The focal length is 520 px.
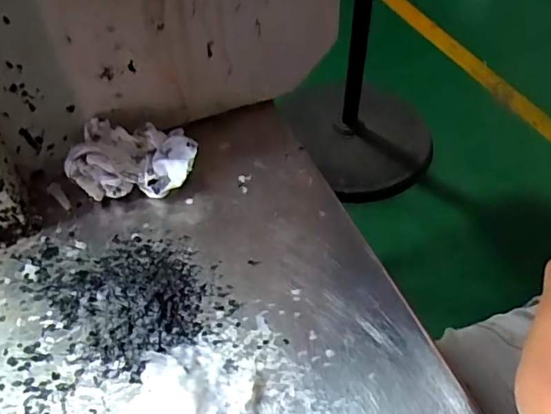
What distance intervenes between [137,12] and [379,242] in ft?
3.370

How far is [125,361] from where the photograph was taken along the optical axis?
0.225 m

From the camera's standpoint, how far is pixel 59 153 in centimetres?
29.0

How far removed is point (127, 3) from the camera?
244 mm

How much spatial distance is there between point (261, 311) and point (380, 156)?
105.4 centimetres

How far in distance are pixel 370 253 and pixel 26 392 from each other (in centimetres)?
16.5

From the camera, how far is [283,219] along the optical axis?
10.61 inches

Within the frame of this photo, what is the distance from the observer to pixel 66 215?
0.276 m

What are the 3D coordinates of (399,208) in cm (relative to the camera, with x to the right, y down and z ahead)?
(29.4, 0.4, 123.2)

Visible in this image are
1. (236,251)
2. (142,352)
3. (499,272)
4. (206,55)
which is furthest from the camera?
(499,272)

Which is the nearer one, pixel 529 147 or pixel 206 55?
pixel 206 55

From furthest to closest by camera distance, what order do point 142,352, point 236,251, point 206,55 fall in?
point 206,55 → point 236,251 → point 142,352

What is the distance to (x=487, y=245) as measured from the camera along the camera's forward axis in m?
1.237

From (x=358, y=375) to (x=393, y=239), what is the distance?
1026 mm

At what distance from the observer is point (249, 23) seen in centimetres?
28.0

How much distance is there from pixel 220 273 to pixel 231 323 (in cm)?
2.7

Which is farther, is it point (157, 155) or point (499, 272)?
point (499, 272)

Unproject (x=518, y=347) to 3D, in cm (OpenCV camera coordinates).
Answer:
(18.3, 10.6, 39.2)

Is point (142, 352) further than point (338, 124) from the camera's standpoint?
No

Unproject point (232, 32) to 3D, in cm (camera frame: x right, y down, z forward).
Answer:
(-2.3, -9.4, 27.9)

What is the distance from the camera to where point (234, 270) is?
0.251 meters

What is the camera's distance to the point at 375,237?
121.8 centimetres

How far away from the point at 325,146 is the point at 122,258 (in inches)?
39.38
